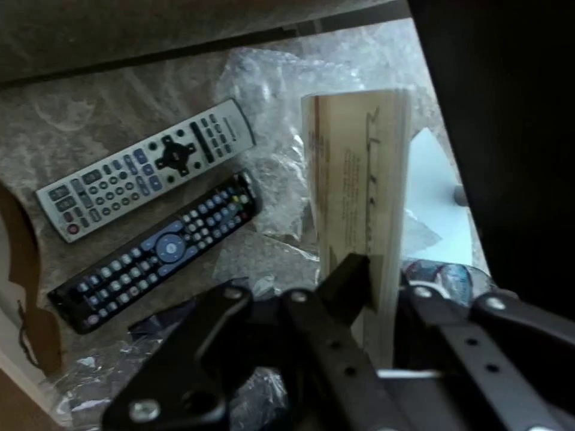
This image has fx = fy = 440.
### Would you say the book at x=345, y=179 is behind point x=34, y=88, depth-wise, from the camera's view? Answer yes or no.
no

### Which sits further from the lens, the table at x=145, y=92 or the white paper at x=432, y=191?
the white paper

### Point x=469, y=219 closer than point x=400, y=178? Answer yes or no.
no

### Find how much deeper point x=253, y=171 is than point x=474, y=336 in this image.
34.3 centimetres

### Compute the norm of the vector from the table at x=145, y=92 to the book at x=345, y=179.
30.8 centimetres

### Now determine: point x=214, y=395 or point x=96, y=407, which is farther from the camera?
point x=96, y=407

